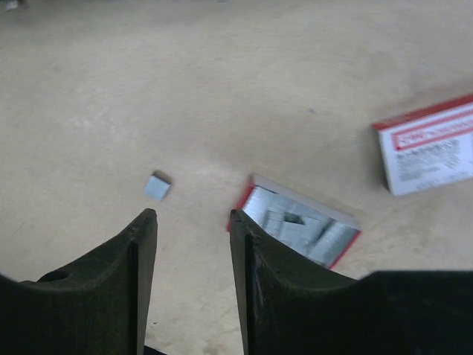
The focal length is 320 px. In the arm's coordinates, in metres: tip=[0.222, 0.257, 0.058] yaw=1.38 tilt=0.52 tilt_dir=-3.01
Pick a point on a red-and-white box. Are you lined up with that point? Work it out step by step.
Red-and-white box: pixel (443, 141)
Going straight down, the gripper lands at: (208, 175)
Gap right in the picture ≈ 0.114 m
Gap up in the picture ≈ 0.032 m
Picture right, in the arm's axes = (cos(yaw), sin(yaw)) = (cos(1.38), sin(1.38)) = (0.190, 0.982)
Picture up, in the arm's axes = (-sin(yaw), cos(yaw)) = (-0.982, 0.190)
Move = gap right · picture right + gap up · picture up = 0.114 · (0.190, 0.982) + 0.032 · (-0.982, 0.190) = (-0.010, 0.118) m
Goal = tip + move = (0.222, 0.257) + (-0.010, 0.118) = (0.212, 0.375) m
Length of the move = √((-0.010)² + 0.118²) = 0.118 m
Lined up (within 0.02 m)? 0.118 ≥ 0.02, so no
